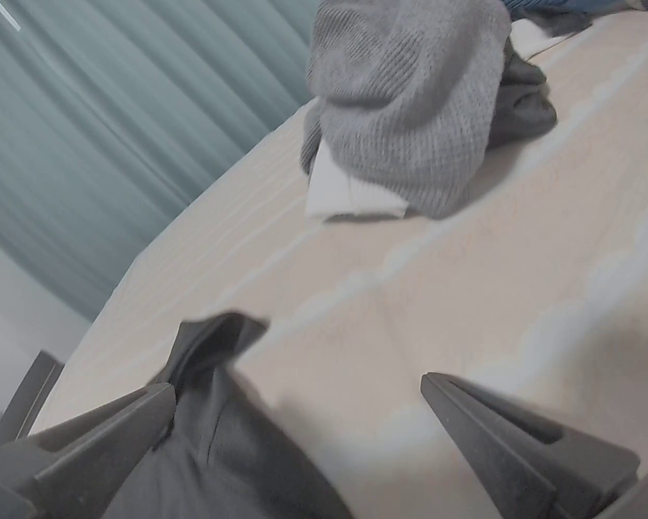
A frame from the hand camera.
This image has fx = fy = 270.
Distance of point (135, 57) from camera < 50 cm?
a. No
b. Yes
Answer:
a
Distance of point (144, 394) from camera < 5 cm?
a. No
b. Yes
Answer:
a
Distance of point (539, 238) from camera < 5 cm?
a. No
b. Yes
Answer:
a
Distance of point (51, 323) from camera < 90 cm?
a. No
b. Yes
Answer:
a
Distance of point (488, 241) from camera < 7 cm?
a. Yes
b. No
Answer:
b
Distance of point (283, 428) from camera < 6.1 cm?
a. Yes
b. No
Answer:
b
